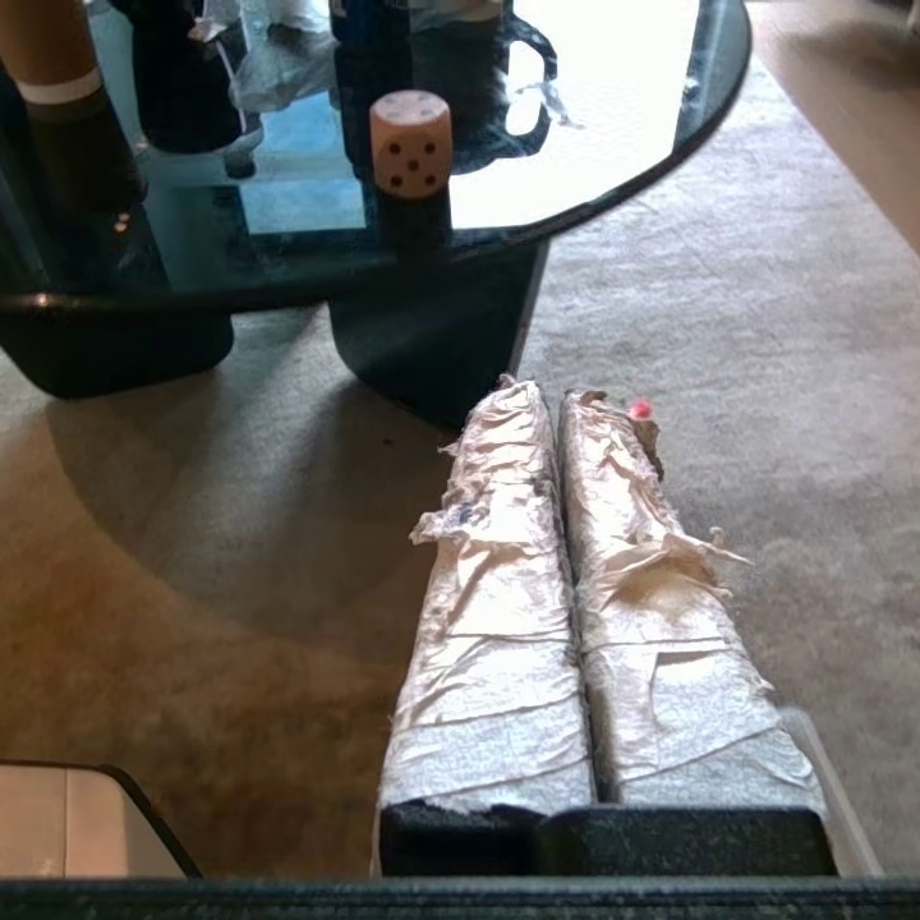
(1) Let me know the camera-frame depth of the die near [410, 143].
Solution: 50 cm
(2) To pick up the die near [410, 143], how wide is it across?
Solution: 5 cm
